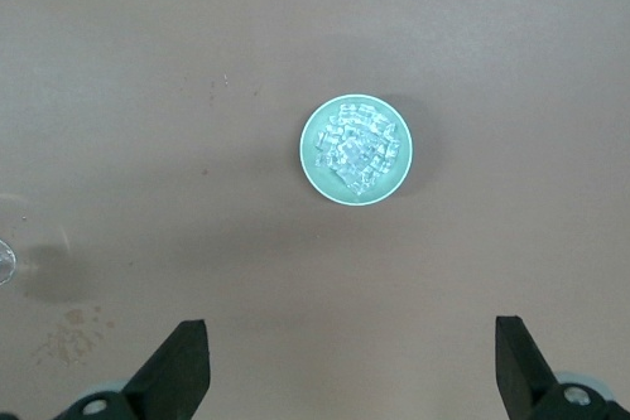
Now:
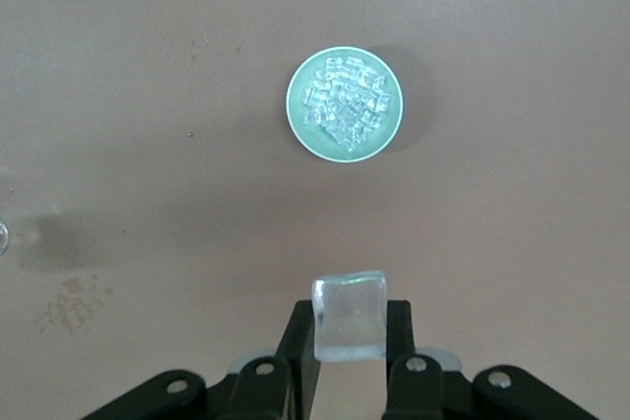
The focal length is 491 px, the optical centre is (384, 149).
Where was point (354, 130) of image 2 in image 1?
[363, 174]
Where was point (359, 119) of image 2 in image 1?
[368, 163]
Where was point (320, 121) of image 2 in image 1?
[331, 164]
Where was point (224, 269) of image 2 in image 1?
[227, 306]
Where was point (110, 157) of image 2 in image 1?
[124, 190]
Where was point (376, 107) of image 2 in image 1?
[386, 153]
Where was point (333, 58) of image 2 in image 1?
[347, 105]
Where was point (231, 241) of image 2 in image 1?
[236, 278]
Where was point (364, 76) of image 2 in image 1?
[375, 122]
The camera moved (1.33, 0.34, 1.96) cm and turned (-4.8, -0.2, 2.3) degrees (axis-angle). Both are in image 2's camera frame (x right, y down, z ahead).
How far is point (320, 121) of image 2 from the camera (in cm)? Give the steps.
Same point in image 1: (331, 164)
Lens distortion: small
Corrected for the turn = (331, 164) rotated by (4.8, 0.2, -2.3) degrees = (333, 125)
Disparity in x = 333 - 320 = 13 px
Pixels from centre = 333 - 384 = -51 px
Depth = (focal length * move right - pixels from centre * move ahead) / disparity = (491 * 1.33 - (-51) * 1.96) / 13 = (653.03 - (-99.96)) / 13 = 752.99 / 13 = 57.9 cm
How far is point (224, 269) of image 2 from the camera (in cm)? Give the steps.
Same point in image 1: (227, 306)
Lens distortion: small
Corrected for the turn = (227, 306) rotated by (4.8, 0.2, -2.3) degrees = (238, 268)
Disparity in x = 238 - 224 = 14 px
Pixels from centre = 238 - 384 = -146 px
Depth = (focal length * move right - pixels from centre * move ahead) / disparity = (491 * 1.33 - (-146) * 1.96) / 14 = (653.03 - (-286.16)) / 14 = 939.19 / 14 = 67.1 cm
